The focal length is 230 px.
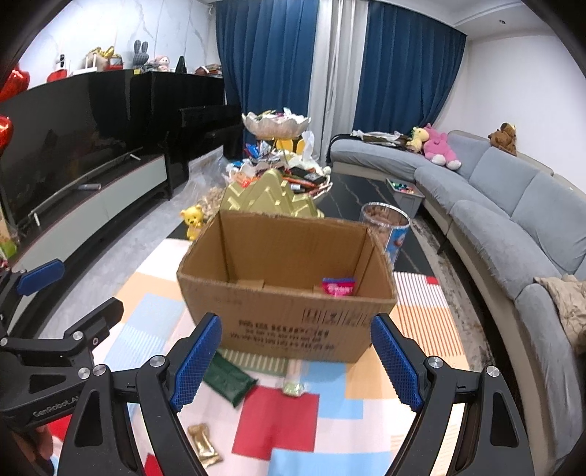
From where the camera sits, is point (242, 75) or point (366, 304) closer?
point (366, 304)

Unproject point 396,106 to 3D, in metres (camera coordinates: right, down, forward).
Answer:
(1.161, -1.696, 2.040)

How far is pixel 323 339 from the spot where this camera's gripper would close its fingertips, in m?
0.14

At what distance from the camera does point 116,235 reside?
1.19m

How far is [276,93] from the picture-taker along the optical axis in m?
2.08

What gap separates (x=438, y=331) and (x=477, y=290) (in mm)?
1024

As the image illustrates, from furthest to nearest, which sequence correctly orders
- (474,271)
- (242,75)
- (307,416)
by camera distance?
(242,75) → (474,271) → (307,416)

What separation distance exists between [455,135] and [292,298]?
2856mm

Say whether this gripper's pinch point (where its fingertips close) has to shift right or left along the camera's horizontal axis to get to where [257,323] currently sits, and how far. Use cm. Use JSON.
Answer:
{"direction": "left", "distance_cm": 4.4}

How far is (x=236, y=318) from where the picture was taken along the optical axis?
24.0cm

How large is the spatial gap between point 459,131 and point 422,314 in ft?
9.04

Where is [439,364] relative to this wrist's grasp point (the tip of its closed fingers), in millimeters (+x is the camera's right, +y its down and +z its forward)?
(57, 9, -60)

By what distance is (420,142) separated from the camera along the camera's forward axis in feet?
6.61

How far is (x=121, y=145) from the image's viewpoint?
1223mm

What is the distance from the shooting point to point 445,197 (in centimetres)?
116.4

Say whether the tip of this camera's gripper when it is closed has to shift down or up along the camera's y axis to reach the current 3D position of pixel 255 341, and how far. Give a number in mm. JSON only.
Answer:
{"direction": "down", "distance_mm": 77}

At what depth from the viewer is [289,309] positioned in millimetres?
221

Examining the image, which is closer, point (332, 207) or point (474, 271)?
point (332, 207)

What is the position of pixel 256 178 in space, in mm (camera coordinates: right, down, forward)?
(-99, -184, 539)

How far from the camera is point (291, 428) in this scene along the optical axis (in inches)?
8.61

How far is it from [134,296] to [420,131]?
2.77 metres

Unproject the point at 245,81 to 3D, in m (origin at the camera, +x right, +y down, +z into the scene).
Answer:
(-0.584, -1.974, 2.025)

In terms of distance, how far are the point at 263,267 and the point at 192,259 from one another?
0.502 feet

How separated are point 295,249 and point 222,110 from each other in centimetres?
220.8

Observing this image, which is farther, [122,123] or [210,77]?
[210,77]

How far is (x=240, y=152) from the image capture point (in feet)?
8.17

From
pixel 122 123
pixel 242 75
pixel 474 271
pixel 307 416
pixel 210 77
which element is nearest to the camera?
pixel 307 416
